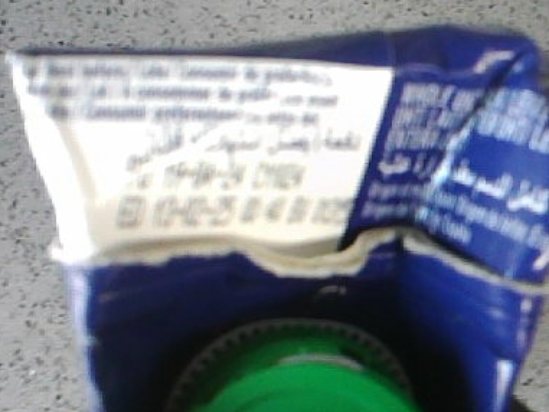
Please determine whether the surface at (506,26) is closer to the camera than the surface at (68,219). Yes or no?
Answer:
no
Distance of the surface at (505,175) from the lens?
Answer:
0.075 metres
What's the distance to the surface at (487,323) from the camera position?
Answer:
0.077 metres
